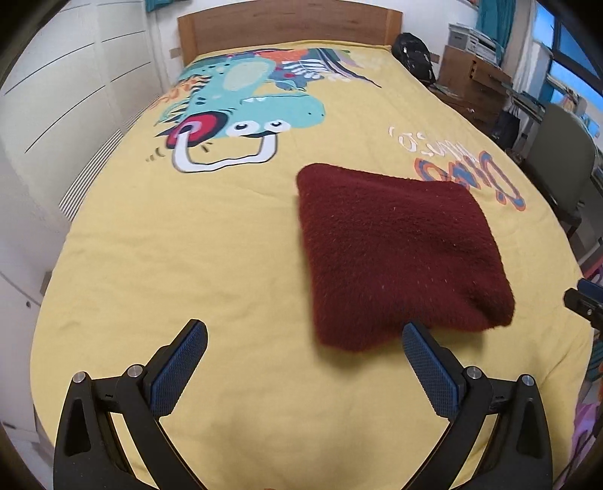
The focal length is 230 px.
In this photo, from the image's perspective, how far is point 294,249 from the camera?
1.001 feet

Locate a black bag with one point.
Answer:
[414,56]

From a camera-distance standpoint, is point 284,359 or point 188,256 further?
point 188,256

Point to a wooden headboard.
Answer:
[286,22]

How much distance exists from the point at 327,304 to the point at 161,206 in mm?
338

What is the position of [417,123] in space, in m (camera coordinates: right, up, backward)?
(0.349, 0.371, -0.570)

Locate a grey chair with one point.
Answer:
(561, 165)

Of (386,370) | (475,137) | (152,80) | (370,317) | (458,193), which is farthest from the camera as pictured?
(152,80)

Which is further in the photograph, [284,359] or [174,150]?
[174,150]

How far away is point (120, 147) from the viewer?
0.555 meters

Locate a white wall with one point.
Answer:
(56, 112)

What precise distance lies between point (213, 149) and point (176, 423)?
0.498 metres

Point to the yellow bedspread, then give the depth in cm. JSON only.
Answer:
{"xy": [187, 245], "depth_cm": 30.9}

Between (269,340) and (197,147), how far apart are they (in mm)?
451

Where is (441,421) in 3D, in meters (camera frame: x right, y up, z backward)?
(0.164, -0.204, -0.173)

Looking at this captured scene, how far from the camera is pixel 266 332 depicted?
0.245 m

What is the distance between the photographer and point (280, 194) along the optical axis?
363mm

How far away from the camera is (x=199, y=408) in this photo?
190 mm

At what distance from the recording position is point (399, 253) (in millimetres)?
222

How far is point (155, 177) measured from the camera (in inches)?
16.26

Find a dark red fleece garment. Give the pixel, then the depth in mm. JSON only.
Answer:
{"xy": [399, 252], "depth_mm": 222}

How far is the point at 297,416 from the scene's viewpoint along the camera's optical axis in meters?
0.194

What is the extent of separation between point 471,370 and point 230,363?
0.232 m
